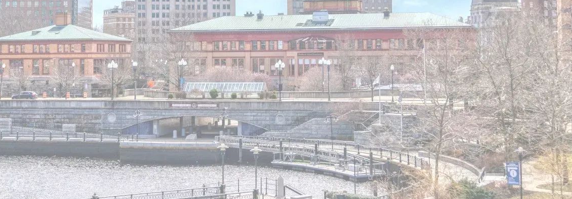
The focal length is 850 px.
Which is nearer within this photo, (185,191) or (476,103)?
(185,191)

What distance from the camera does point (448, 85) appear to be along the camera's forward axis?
2191 inches

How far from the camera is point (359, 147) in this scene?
230 ft

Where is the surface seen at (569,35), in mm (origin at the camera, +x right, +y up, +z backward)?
(22839, 5136, -68404)

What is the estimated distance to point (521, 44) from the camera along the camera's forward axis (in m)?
73.2

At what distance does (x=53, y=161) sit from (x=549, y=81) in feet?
143

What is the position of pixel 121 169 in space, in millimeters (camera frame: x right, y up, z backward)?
(-13276, -5650, -69059)

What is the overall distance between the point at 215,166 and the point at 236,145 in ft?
12.4

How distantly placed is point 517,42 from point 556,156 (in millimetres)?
37357

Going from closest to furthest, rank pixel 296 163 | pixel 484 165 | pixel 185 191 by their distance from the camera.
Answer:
pixel 185 191 < pixel 484 165 < pixel 296 163

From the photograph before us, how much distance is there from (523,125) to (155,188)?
81.9 ft

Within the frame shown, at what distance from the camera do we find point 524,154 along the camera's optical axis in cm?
5624

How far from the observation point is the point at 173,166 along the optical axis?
70.8 m

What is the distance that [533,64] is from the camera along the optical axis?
208 feet

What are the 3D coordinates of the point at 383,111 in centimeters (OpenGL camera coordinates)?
(868, -110, -7609)

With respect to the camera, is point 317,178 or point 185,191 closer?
point 185,191

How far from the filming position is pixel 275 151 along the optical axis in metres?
70.8

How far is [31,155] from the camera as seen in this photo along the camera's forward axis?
7955 centimetres

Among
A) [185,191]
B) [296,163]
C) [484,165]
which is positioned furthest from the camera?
[296,163]

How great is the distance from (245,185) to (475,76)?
24430 mm

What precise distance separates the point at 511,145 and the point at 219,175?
76.4 feet

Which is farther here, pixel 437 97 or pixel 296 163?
pixel 296 163

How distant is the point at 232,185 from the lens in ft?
175
